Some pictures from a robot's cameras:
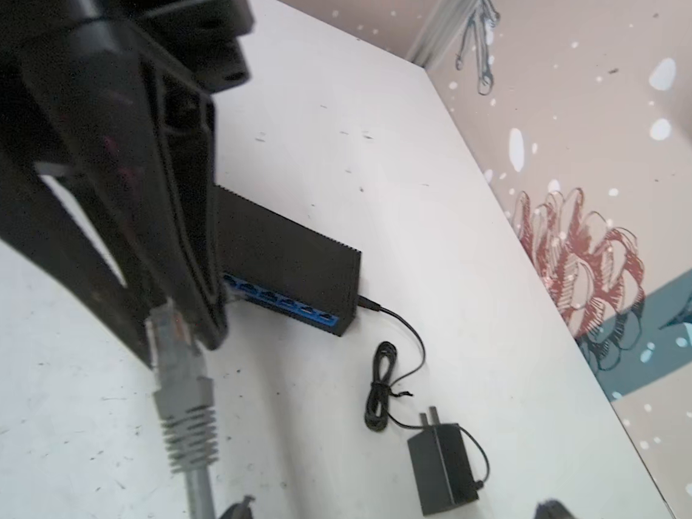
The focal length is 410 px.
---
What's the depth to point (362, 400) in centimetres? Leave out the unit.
29.6

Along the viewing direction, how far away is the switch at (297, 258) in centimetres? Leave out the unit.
31.2

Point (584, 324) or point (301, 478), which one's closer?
point (301, 478)

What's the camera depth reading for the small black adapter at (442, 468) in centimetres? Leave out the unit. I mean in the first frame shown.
25.5

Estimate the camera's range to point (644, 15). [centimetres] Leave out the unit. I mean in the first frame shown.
48.7

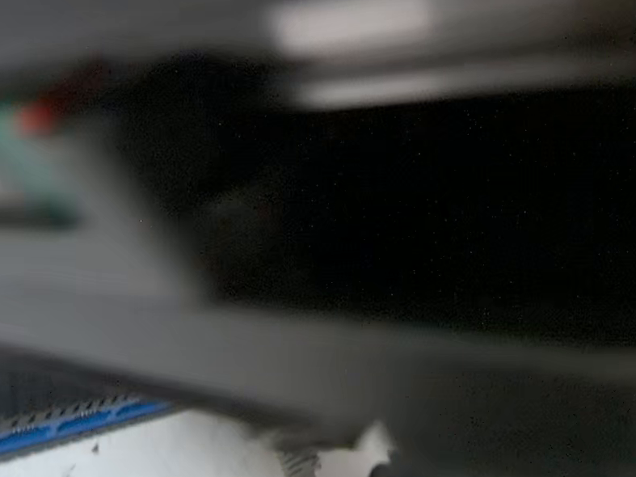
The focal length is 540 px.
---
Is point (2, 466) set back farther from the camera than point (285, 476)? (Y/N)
N.

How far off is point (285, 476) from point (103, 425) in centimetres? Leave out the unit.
6.0

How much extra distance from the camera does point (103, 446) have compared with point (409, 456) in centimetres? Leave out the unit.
15.0

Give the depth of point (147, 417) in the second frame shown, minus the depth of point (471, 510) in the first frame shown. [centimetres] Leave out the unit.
-9.2

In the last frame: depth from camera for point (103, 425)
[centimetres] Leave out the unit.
18.1

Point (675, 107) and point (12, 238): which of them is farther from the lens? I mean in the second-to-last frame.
point (675, 107)

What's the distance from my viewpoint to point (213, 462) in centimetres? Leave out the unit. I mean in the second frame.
19.5

